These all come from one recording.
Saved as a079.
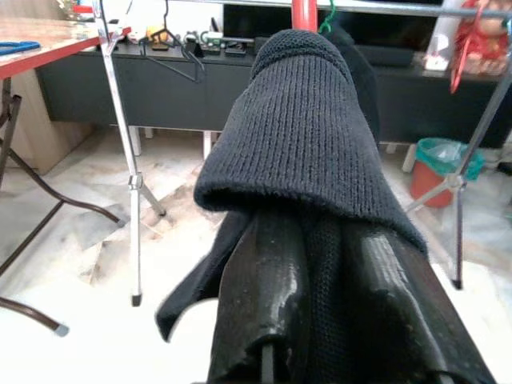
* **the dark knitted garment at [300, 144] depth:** 7.4 cm
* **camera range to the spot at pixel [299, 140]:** 7.5 cm
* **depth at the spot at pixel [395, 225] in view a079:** 6.5 cm
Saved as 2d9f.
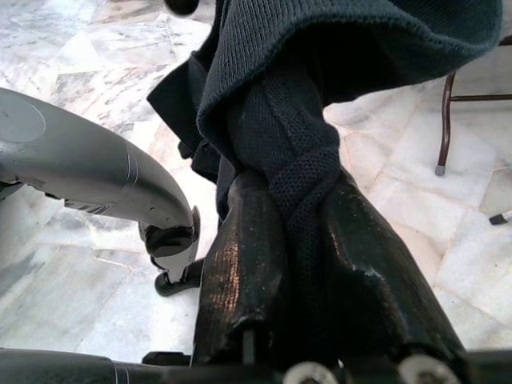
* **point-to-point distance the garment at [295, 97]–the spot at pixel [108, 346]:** 88.8 cm
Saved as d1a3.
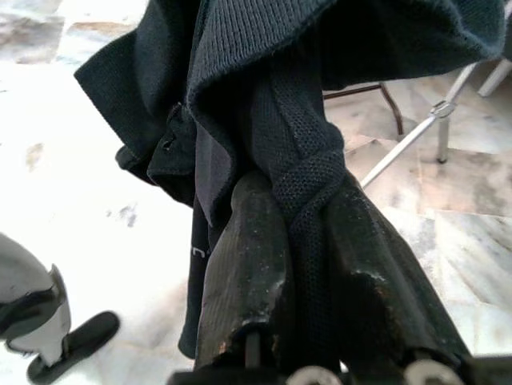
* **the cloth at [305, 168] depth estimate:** 6.7 cm
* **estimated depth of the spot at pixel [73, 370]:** 69.0 cm
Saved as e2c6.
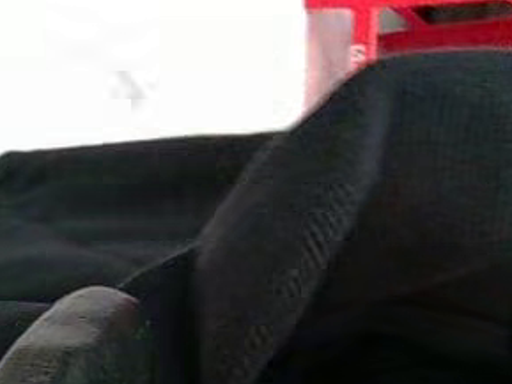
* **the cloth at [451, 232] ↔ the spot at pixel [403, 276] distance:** 1.0 cm
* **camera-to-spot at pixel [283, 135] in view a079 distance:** 7.6 cm
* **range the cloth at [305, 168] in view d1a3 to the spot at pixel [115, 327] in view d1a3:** 82.3 cm
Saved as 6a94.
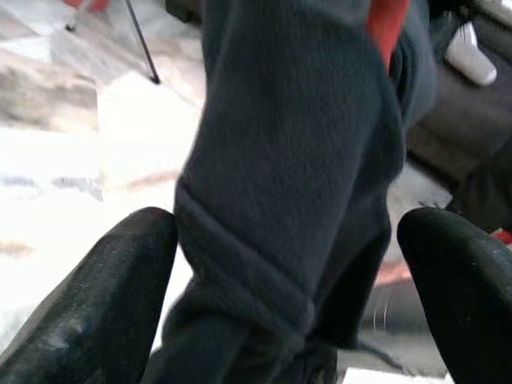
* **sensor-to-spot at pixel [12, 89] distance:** 111.4 cm
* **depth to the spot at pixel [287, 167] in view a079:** 7.0 cm
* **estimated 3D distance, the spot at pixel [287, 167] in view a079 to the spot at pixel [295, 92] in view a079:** 3.0 cm
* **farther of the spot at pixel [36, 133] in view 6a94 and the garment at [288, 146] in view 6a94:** the spot at pixel [36, 133] in view 6a94
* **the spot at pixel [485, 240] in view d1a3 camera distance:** 97.3 cm
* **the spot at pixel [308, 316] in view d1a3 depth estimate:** 6.1 cm
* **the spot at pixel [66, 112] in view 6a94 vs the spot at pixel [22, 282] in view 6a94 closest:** the spot at pixel [22, 282] in view 6a94
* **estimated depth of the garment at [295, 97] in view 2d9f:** 7.7 cm
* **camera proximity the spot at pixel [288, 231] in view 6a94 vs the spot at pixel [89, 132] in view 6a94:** the spot at pixel [288, 231] in view 6a94
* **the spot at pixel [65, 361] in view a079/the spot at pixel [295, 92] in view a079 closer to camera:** the spot at pixel [295, 92] in view a079
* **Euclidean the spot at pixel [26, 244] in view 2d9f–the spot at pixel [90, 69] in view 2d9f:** 75.3 cm
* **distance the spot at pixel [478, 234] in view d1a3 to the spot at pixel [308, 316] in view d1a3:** 114.8 cm
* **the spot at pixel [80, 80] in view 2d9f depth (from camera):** 128.8 cm
